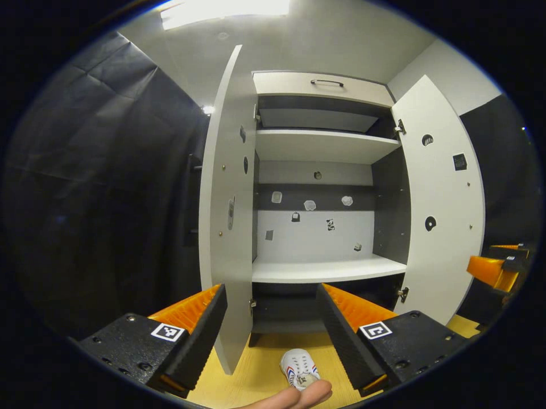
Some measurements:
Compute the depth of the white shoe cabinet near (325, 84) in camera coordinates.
18.6in
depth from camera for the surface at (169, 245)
29.8in
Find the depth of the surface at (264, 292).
27.3in
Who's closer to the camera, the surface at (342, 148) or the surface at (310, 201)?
the surface at (342, 148)
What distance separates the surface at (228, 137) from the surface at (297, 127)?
23.5in
